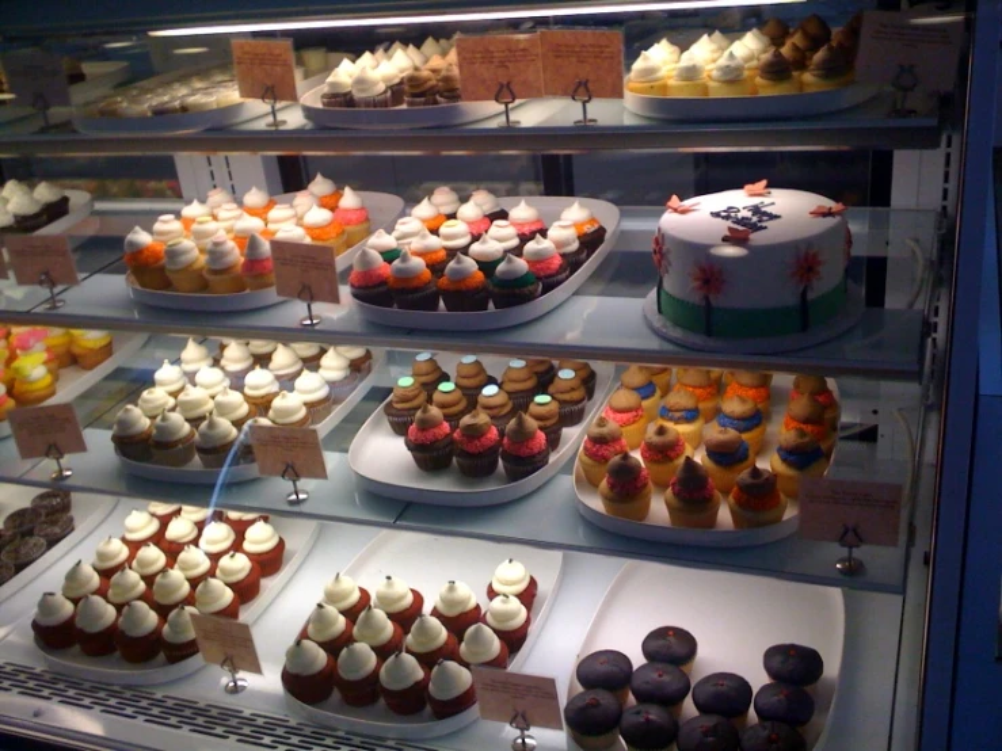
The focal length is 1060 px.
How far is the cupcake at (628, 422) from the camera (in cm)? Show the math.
Endpoints: (611, 394), (644, 436)
Real span: about 12.7 cm
Span in pixels = sqrt((644 - 611)^2 + (436 - 394)^2) = 53 px
Depth = focal length * real span / span in pixels = 1060 * 12.7 / 53 = 254.0 cm
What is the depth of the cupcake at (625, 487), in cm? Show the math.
Endpoints: (627, 452), (627, 520)
Real span: about 14.3 cm
Span in pixels = 520 - 452 = 68 px
Depth = focal length * real span / span in pixels = 1060 * 14.3 / 68 = 222.9 cm
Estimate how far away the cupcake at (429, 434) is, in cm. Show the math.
Endpoints: (429, 404), (429, 472)
Real span: about 16.1 cm
Span in pixels = 472 - 404 = 68 px
Depth = focal length * real span / span in pixels = 1060 * 16.1 / 68 = 251.0 cm
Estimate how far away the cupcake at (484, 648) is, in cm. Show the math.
Endpoints: (459, 649), (508, 650)
Real span: about 11.6 cm
Span in pixels = sqrt((508 - 459)^2 + (650 - 649)^2) = 49 px
Depth = focal length * real span / span in pixels = 1060 * 11.6 / 49 = 250.9 cm
